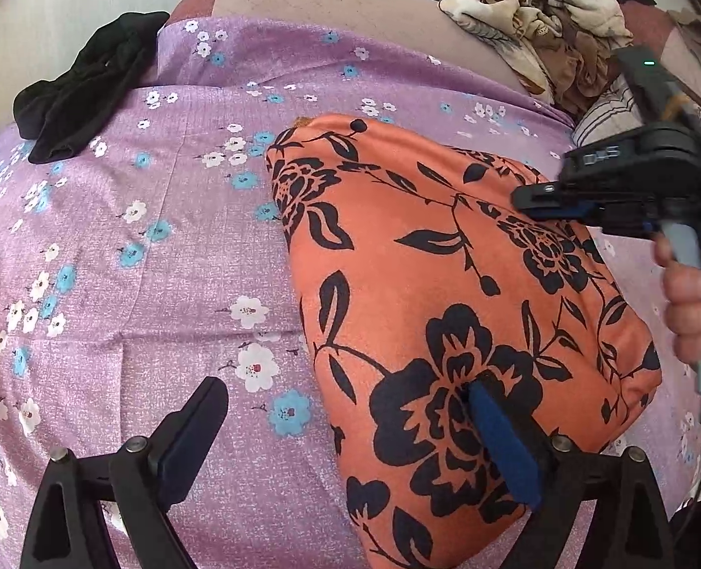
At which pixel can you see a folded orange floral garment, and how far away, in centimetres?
column 446, row 311, 11.6 centimetres

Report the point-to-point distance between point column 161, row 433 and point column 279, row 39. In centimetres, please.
49.0 centimetres

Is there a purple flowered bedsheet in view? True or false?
true

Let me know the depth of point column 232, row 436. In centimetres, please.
12.7 centimetres

